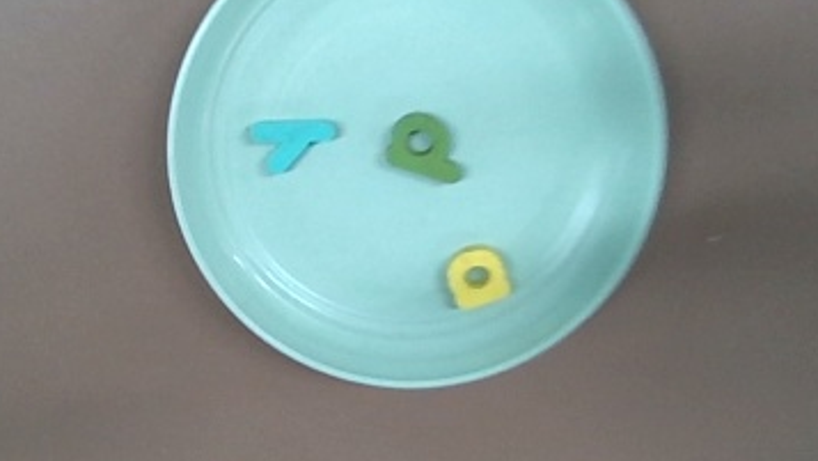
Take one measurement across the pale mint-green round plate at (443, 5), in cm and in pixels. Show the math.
Real size ≈ 19.8 cm
Opposite edges: (168, 142), (665, 142)
Size in the image = 665 - 168 = 497 px
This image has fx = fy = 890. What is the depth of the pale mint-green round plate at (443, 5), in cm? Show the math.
Depth = focal length · real size / size in the image = 890 · 19.8 / 497 = 35.5 cm
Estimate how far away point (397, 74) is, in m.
0.367
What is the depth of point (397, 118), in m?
0.372
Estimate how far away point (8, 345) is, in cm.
41.2
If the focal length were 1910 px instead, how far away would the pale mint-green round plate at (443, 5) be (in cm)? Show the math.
Depth = focal length · real size / size in the image = 1910 · 19.8 / 497 = 76.1 cm
